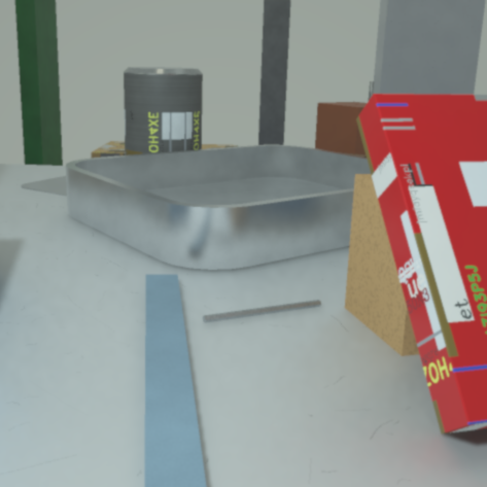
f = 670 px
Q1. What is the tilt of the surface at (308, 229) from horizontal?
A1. approx. 90 deg

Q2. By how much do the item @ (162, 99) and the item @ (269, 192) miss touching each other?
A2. approx. 0.007 m

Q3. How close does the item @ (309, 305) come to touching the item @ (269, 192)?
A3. approx. 0.066 m

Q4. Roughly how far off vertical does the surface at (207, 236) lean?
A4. approx. 0 deg

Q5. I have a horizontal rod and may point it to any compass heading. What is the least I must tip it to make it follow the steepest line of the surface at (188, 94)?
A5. approx. 90 deg

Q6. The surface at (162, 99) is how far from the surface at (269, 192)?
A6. approx. 0.127 m

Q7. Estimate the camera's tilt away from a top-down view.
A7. approx. 74 deg

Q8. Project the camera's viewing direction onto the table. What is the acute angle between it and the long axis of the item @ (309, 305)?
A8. approx. 64 deg

